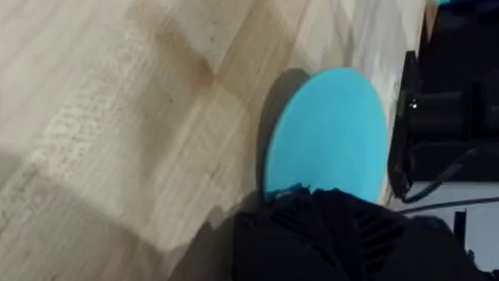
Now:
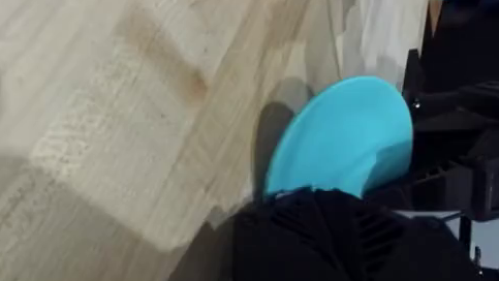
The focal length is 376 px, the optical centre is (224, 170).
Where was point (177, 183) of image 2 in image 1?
[183, 168]
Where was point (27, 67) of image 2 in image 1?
[42, 45]
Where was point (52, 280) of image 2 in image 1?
[63, 256]
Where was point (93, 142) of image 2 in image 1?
[104, 122]
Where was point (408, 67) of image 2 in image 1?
[406, 69]
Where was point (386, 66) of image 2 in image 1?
[385, 66]
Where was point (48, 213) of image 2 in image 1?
[60, 189]
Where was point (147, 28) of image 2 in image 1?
[156, 14]
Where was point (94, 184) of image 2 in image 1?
[105, 164]
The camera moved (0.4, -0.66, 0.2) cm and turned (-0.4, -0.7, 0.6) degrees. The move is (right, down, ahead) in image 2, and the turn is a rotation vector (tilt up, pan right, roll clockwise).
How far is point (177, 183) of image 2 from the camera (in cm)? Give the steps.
Same point in image 1: (183, 168)
Lens distortion: small
Corrected for the turn = (183, 168) rotated by (0.4, 0.7, -0.6) degrees = (188, 166)
Shift in y = 166 - 183 = -17 px
Pixels from centre = 166 - 170 = -4 px
Depth = (focal length · move down - pixels from centre · move ahead) / shift = (376 · (-0.66) - (-4) · 0.2) / (-17) = (-248.16 - (-0.8)) / (-17) = -247.36 / (-17) = 14.6 cm
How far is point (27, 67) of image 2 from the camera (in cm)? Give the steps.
Same point in image 1: (42, 45)
Lens distortion: small
Corrected for the turn = (42, 45) rotated by (0.4, 0.7, -0.6) degrees = (46, 45)
Shift in y = 45 - 67 = -22 px
Pixels from centre = 45 - 170 = -125 px
Depth = (focal length · move down - pixels from centre · move ahead) / shift = (376 · (-0.66) - (-125) · 0.2) / (-22) = (-248.16 - (-25)) / (-22) = -223.16 / (-22) = 10.1 cm
